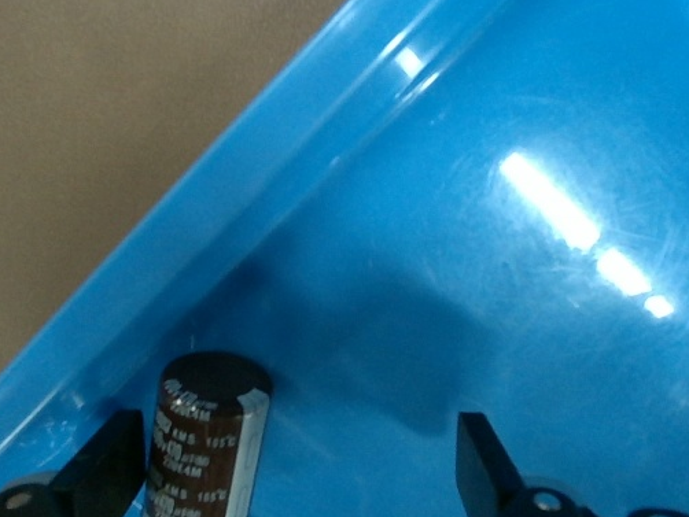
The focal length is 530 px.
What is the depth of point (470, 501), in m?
0.135
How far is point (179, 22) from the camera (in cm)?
13.2
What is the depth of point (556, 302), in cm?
14.7
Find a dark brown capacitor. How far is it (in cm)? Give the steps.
Location: (205, 454)
Edge pixels: (151, 447), (257, 462)
Apparent span = sqrt((257 - 151)^2 + (462 - 447)^2) = 107 px
True span: about 2.8 cm
Depth = focal length * true span / apparent span = 530 * 2.8 / 107 = 13.9 cm
